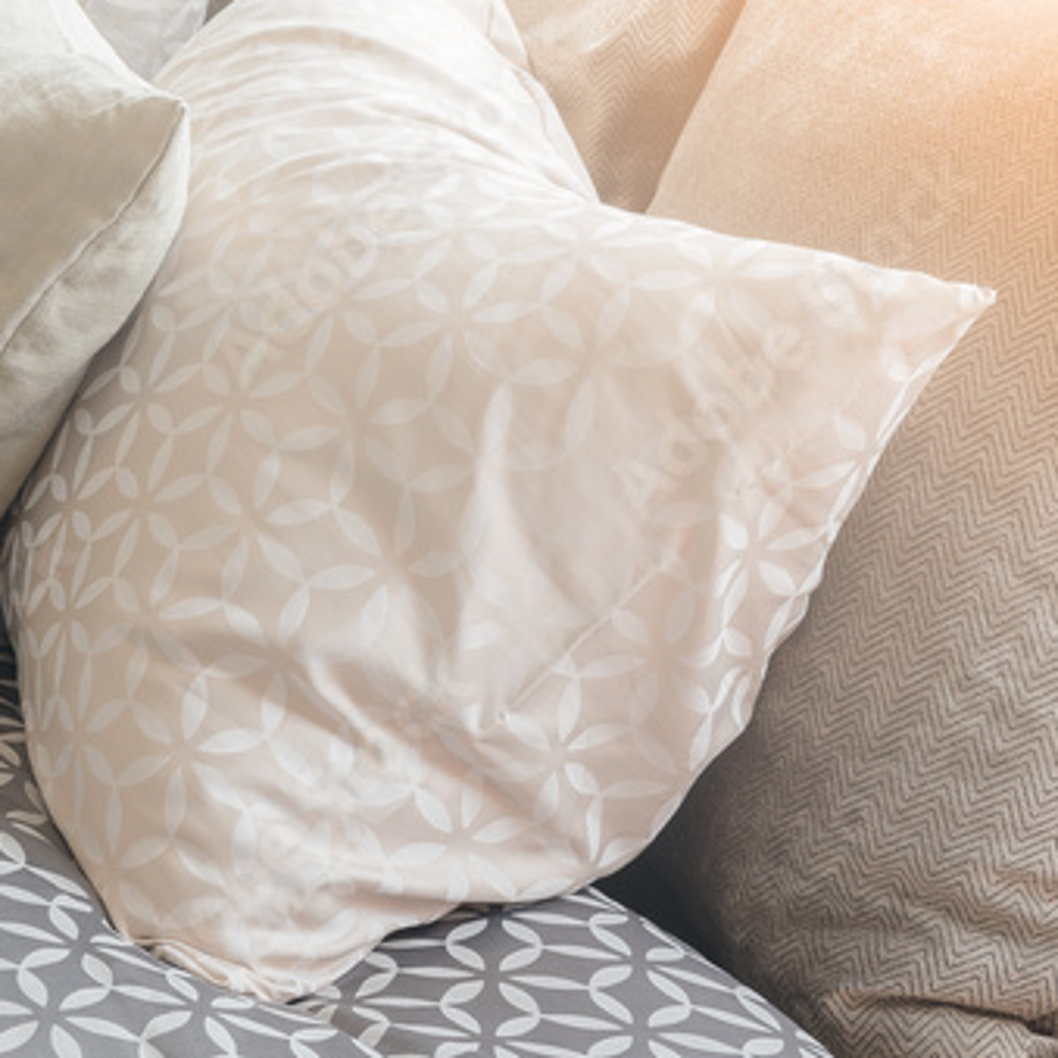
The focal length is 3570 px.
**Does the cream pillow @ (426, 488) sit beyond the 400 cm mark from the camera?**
No

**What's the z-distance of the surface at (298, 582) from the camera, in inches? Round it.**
70 in

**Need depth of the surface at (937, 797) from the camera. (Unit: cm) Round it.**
171 cm

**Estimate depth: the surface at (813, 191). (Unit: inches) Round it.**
74 in

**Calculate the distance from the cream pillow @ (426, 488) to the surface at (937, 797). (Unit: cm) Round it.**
28 cm

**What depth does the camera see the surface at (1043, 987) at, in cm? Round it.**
170 cm

